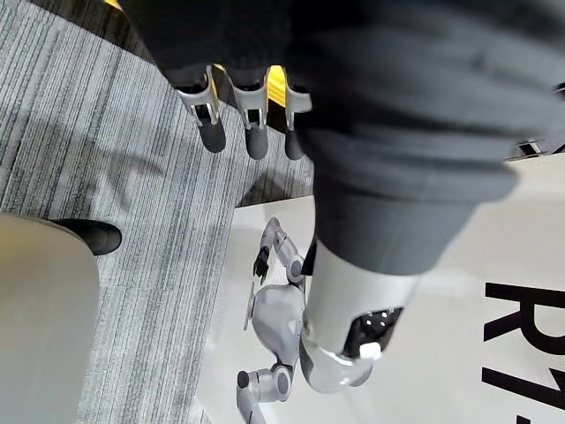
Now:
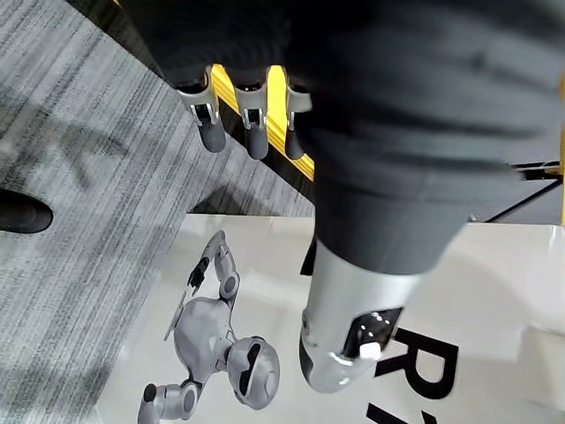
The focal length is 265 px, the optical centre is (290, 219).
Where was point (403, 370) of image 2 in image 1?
[518, 329]
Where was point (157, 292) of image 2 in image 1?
[226, 287]
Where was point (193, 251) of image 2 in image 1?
[251, 242]
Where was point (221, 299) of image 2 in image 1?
[290, 283]
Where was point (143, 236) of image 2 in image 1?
[201, 237]
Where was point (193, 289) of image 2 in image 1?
[260, 278]
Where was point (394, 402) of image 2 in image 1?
[513, 363]
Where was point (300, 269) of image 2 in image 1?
hidden
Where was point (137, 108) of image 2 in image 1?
[169, 115]
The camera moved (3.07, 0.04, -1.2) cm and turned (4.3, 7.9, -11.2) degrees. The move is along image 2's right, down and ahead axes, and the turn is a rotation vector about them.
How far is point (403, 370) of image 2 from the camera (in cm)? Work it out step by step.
In image 1: (518, 329)
Lens distortion: small
Without the rotation = (518, 329) rotated by (-4.3, -7.9, 11.2) degrees = (443, 378)
Parallax in x = 443 - 403 = 40 px
Pixels from centre = 443 - 290 = 153 px
Depth = (focal length * move right - pixels from centre * move ahead) / parallax = (265 * 3.07 - 153 * (-1.2)) / 40 = (813.55 - (-183.6)) / 40 = 997.15 / 40 = 24.9 cm
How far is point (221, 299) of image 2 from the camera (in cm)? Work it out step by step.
In image 1: (290, 283)
Lens distortion: small
Without the rotation = (290, 283) rotated by (-4.3, -7.9, 11.2) degrees = (238, 300)
Parallax in x = 238 - 221 = 17 px
Pixels from centre = 238 - 290 = -52 px
Depth = (focal length * move right - pixels from centre * move ahead) / parallax = (265 * 3.07 - (-52) * (-1.2)) / 17 = (813.55 - 62.4) / 17 = 751.15 / 17 = 44.2 cm
